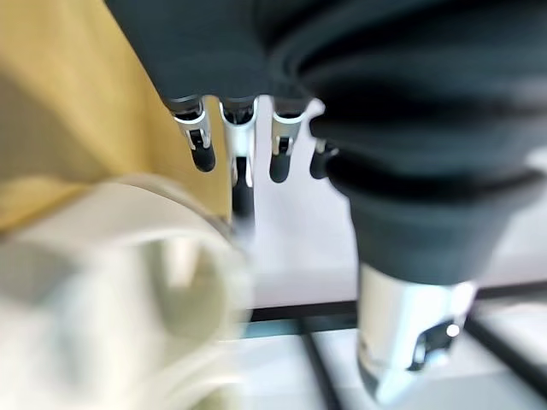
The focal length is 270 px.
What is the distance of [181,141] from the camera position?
131 millimetres

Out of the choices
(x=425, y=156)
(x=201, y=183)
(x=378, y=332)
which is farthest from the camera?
(x=201, y=183)

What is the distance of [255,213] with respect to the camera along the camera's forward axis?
185mm

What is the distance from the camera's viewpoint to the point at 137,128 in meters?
0.122

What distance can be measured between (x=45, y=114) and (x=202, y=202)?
0.233 ft

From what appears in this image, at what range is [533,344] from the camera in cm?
23.6

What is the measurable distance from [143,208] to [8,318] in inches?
2.03

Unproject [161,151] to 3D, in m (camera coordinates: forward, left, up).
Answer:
(0.130, 0.057, 0.034)

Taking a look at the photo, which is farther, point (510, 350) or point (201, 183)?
point (510, 350)

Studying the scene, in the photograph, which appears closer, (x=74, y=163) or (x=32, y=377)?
(x=32, y=377)

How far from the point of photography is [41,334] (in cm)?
8.9

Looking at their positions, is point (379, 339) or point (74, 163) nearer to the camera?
point (379, 339)

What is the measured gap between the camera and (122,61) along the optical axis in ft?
0.369

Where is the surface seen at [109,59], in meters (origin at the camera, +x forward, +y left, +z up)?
(0.111, 0.070, 0.067)

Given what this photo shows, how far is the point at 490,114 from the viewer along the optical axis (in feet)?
0.113

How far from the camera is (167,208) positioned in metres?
0.097

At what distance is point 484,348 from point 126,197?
11.54 inches

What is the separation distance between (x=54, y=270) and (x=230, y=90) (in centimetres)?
9.2

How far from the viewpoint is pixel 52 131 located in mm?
108

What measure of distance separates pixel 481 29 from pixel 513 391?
0.941 feet

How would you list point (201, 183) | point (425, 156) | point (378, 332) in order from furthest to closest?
point (201, 183) > point (378, 332) > point (425, 156)

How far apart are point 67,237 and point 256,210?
0.348ft

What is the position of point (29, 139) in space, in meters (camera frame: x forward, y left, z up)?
(0.099, 0.093, 0.030)
